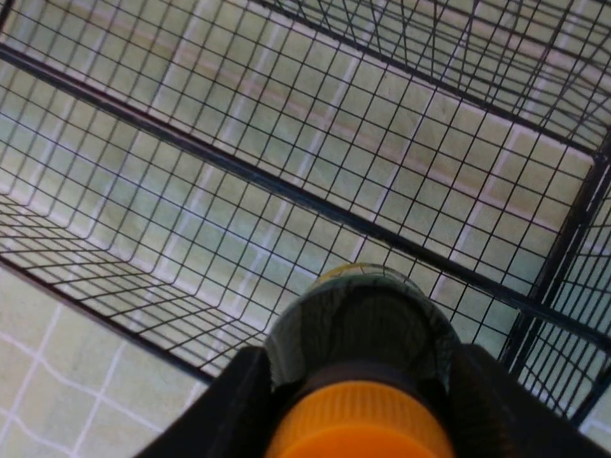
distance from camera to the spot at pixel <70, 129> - 352mm.
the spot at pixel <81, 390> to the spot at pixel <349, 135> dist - 215mm.
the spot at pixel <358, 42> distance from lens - 318mm.
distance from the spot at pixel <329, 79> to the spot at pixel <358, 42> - 25mm.
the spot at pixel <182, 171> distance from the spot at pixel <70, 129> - 74mm.
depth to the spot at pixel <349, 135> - 317mm.
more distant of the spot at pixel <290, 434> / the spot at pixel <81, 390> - The spot at pixel <81, 390>.
